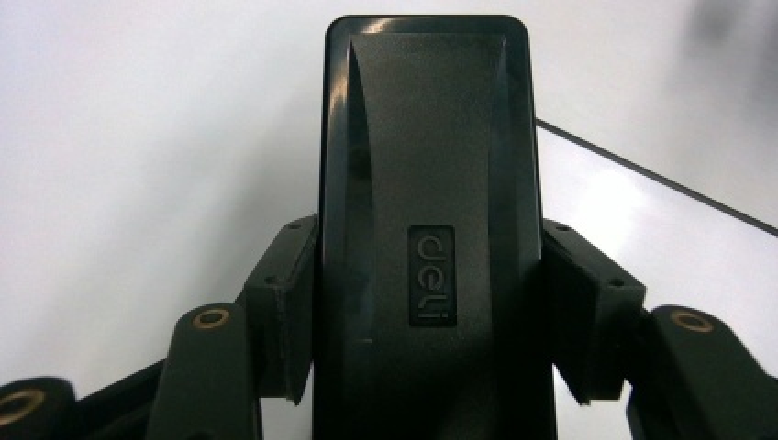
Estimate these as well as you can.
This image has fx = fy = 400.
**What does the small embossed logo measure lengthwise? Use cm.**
Around 1.9 cm.

